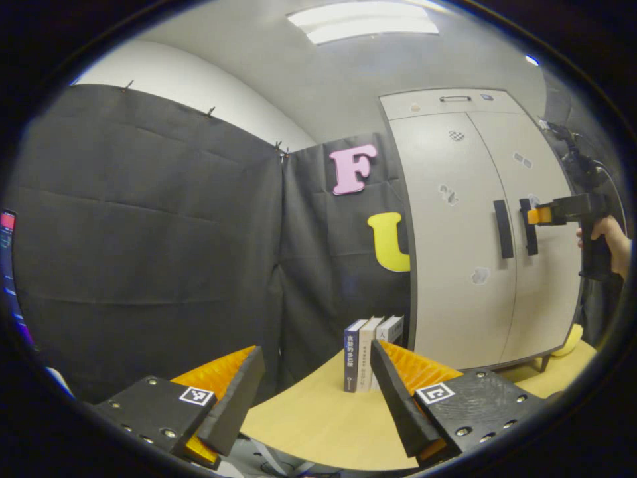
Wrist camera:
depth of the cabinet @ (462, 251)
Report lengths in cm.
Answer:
About 45.6 centimetres.
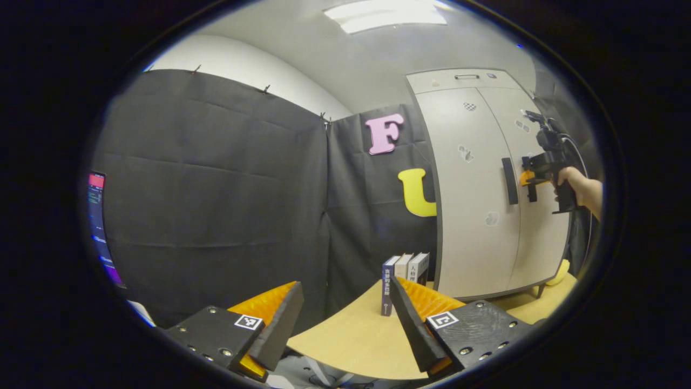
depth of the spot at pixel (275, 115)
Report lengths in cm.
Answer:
About 97.1 centimetres.
